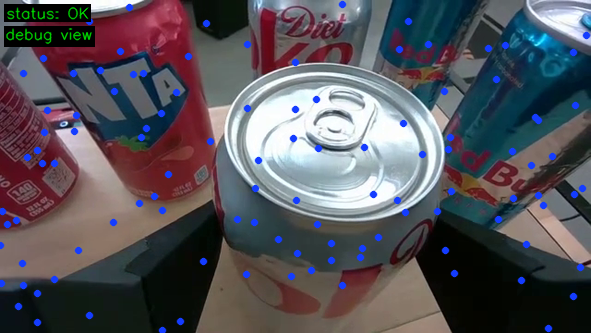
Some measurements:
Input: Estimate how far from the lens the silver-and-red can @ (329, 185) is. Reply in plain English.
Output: The estimated depth of the silver-and-red can @ (329, 185) from the camera is 7.4cm.
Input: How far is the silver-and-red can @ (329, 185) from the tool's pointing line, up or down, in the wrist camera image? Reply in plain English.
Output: In the gripper's frame, the silver-and-red can @ (329, 185) sits relative to its pointing line, up or down, at 2.5cm up.
